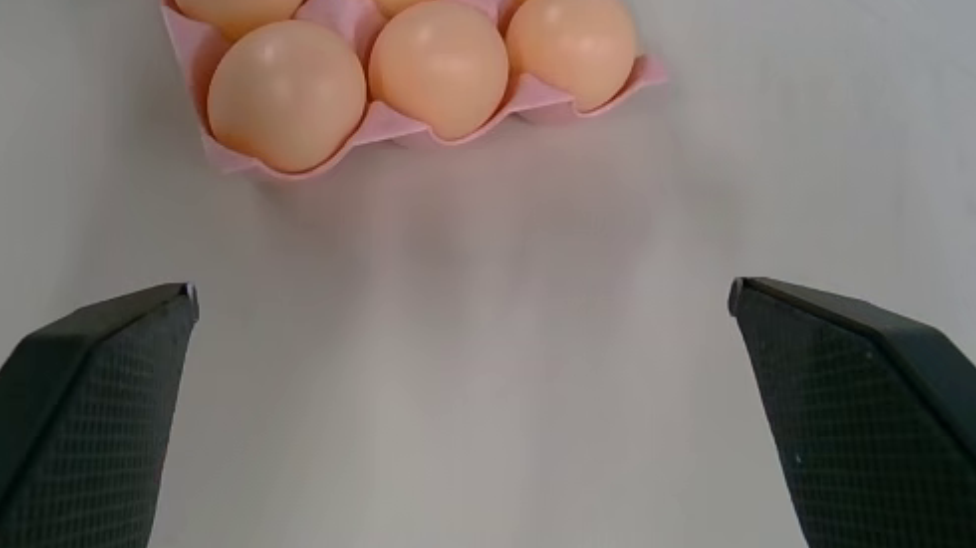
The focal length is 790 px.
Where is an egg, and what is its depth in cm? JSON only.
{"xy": [287, 100], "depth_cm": 18.9}
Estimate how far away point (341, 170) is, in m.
0.231
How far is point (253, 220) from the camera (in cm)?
21.5
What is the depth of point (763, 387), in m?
0.097
